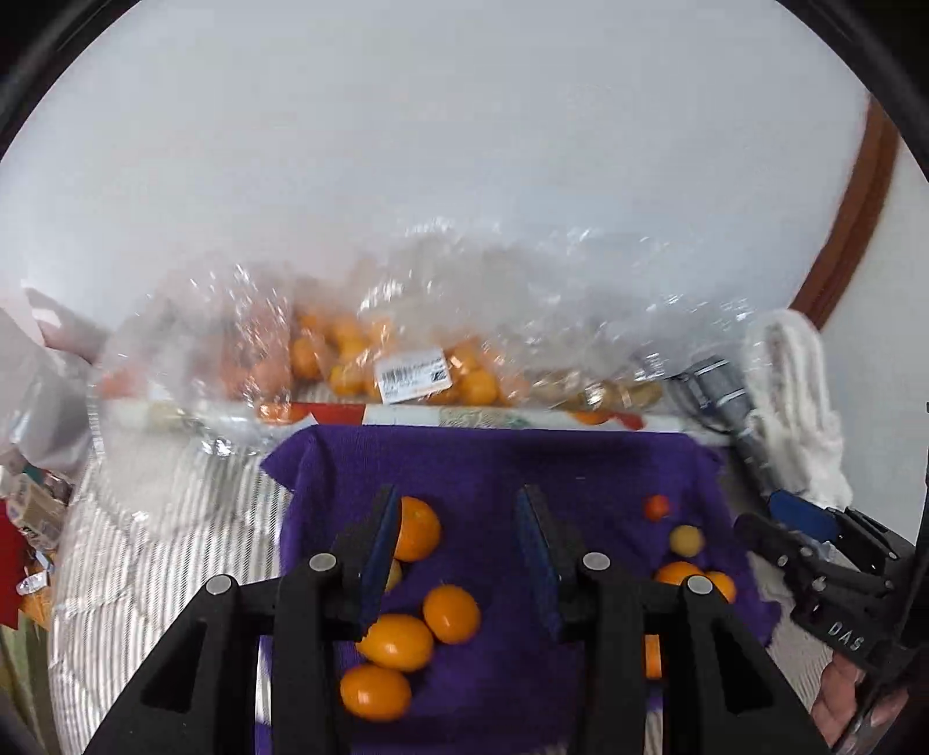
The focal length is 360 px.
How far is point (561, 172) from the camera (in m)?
0.259
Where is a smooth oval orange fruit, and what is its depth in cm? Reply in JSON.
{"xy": [450, 611], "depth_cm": 16.0}
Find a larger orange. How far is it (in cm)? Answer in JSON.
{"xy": [421, 531], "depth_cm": 18.9}
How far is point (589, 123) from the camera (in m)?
0.223
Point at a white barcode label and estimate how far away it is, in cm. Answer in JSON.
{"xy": [404, 376], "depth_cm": 27.2}
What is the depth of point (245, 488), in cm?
21.0
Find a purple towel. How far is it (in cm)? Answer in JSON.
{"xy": [501, 693], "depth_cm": 15.1}
